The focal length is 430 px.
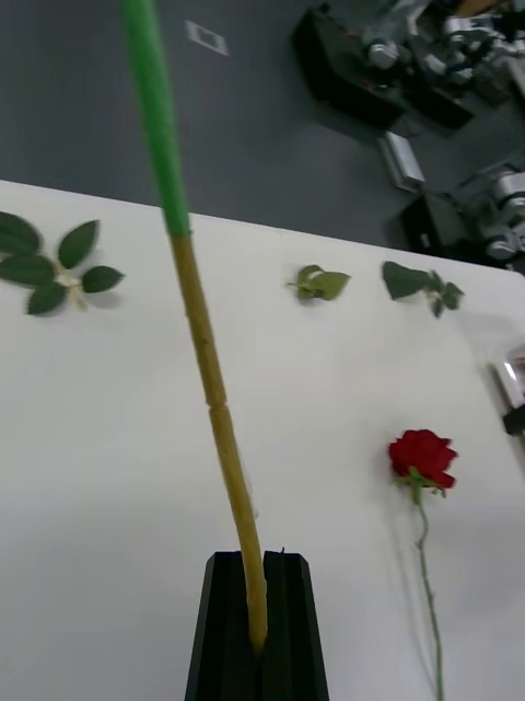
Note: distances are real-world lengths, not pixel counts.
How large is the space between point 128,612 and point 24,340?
25.8 cm

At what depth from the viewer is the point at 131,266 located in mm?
495

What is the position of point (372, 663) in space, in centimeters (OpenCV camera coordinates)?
(12.1, 33.7, 45.8)

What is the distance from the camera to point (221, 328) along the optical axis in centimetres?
53.0

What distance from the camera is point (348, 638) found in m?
0.455

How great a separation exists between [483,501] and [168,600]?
0.534m

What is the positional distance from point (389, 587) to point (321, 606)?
0.358ft

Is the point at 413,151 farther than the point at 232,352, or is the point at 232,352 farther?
the point at 413,151

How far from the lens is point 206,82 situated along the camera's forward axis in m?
2.064

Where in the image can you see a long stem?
(213, 383)

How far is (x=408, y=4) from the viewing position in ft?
7.752

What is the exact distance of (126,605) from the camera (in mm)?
357

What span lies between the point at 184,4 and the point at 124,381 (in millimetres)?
2616

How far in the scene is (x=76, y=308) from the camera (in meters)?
0.437

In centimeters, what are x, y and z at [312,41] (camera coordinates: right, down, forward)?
(31.5, -188.2, 257.7)

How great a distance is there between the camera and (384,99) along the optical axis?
266.6 cm

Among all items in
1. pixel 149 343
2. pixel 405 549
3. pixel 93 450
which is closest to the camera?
pixel 93 450

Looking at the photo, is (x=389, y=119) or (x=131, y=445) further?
(x=389, y=119)
